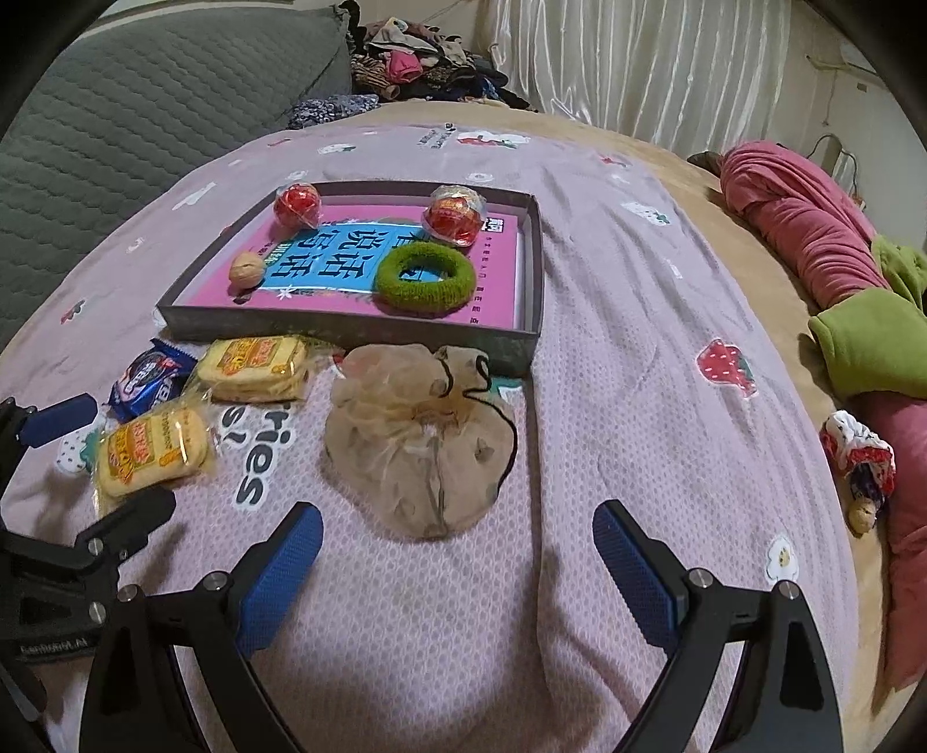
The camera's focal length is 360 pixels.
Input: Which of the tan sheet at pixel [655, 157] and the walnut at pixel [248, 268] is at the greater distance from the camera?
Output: tan sheet
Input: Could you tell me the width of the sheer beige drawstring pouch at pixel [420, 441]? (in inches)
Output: 3.5
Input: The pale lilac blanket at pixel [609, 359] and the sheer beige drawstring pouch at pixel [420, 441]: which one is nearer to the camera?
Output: sheer beige drawstring pouch
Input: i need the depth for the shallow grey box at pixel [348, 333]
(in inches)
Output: 8.2
